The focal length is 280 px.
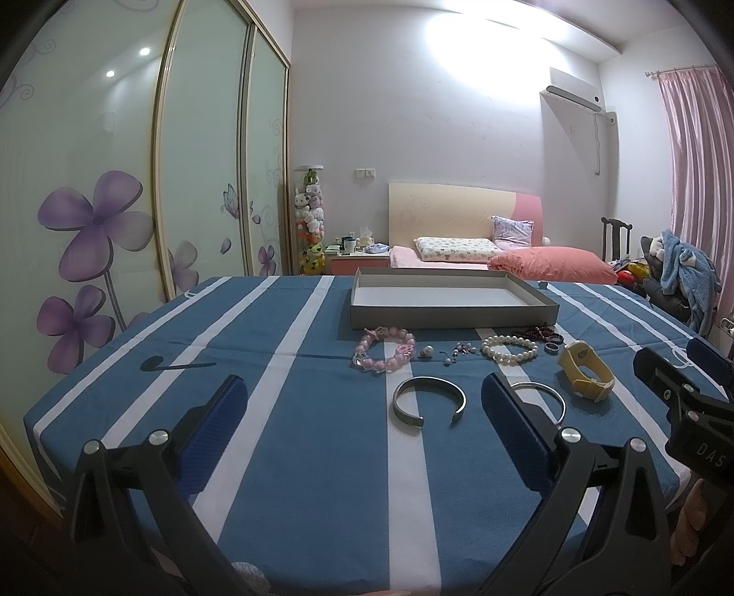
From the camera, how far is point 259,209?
5.768 ft

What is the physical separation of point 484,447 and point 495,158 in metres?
2.650

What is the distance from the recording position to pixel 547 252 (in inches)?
52.37

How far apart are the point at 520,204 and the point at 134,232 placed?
2.742 metres

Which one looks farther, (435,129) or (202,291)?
(435,129)

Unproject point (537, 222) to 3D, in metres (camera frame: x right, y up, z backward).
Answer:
(1.605, 0.728, -2.233)

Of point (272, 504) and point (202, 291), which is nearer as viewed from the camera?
point (272, 504)

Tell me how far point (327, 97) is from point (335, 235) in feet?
4.279

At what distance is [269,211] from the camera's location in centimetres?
194.7

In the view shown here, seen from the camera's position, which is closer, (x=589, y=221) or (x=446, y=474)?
(x=446, y=474)

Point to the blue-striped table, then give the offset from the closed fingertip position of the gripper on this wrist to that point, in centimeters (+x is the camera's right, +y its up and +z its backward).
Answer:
(321, 482), offset (-3.1, -9.1, -3.3)

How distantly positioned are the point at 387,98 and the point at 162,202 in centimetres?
208.9

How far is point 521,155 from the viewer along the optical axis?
211.8cm

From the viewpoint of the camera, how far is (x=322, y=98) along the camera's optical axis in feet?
6.635

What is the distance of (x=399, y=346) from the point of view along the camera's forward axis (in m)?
0.336

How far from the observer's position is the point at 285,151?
215.4 centimetres

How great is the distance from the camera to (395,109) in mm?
2049

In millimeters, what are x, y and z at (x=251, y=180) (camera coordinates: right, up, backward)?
(-734, 757, -1581)
